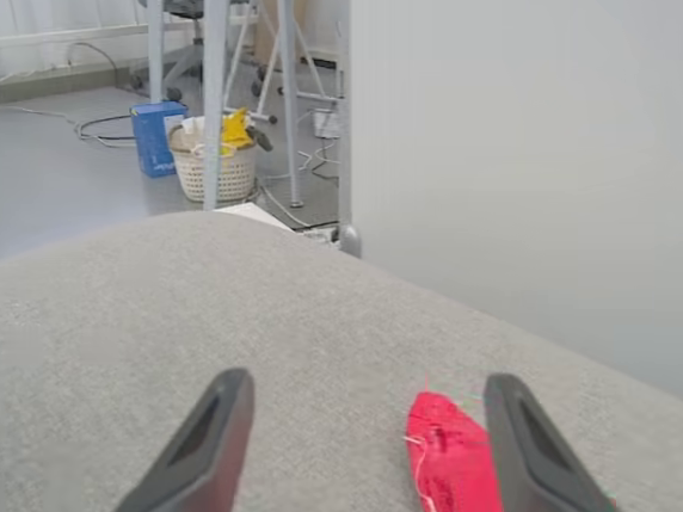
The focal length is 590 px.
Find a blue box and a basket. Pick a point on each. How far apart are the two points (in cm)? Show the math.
Blue box: pixel (154, 117), depth: about 173.4 cm
Basket: pixel (239, 159), depth: about 157.6 cm
Gap across the image: about 32.9 cm
Depth gap = 173.4 - 157.6 = 15.8 cm
Distance = sqrt(gap across the image^2 + depth gap^2) = sqrt(32.9^2 + 15.8^2) = 36.5 cm
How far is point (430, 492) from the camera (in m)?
0.261
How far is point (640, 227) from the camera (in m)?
0.544
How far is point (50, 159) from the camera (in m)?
2.058
